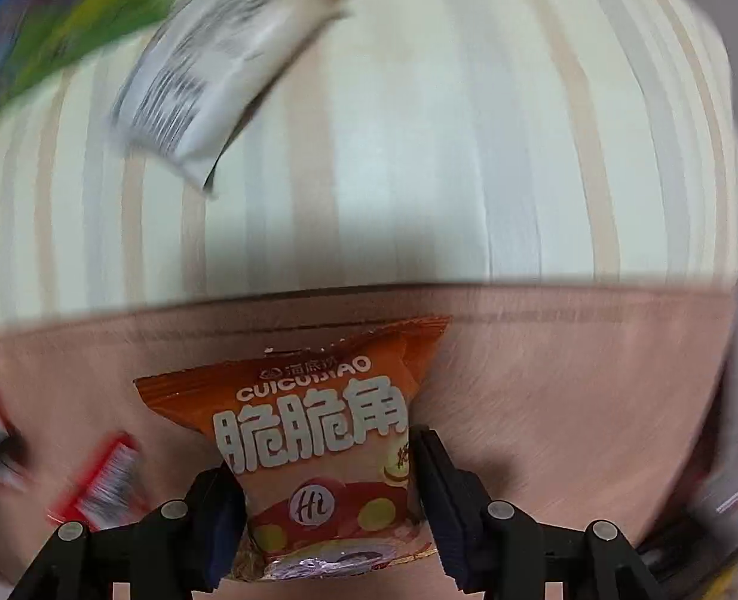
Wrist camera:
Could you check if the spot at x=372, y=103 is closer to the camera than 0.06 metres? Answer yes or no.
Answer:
No
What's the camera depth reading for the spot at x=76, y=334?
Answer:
0.126 metres
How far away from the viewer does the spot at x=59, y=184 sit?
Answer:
0.128 metres
